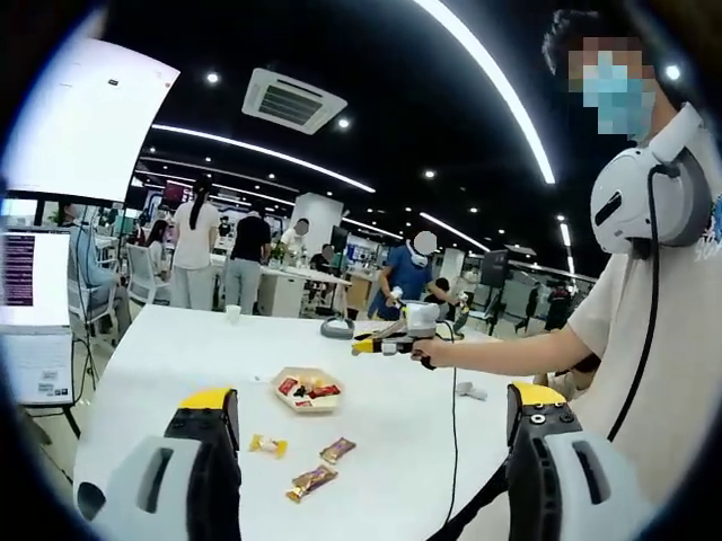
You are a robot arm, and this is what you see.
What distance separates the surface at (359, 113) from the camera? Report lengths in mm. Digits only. 2345
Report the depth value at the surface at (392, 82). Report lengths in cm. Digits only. 170.1
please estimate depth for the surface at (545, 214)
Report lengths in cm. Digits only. 352.5
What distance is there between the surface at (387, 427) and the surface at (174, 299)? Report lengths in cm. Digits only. 202.4
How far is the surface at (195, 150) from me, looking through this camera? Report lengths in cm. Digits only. 370.1
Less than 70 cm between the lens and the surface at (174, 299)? nope
